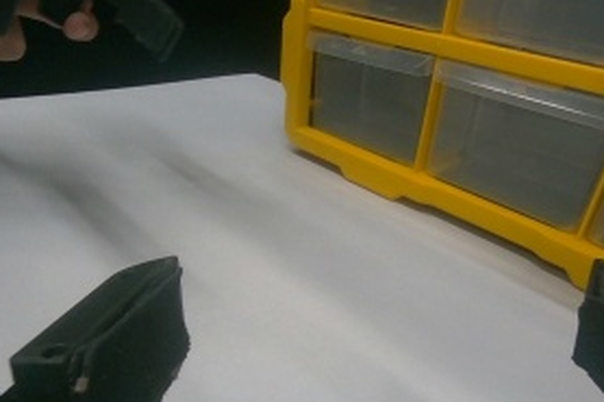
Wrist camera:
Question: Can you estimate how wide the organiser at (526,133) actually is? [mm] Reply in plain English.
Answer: Roughly 107 mm.

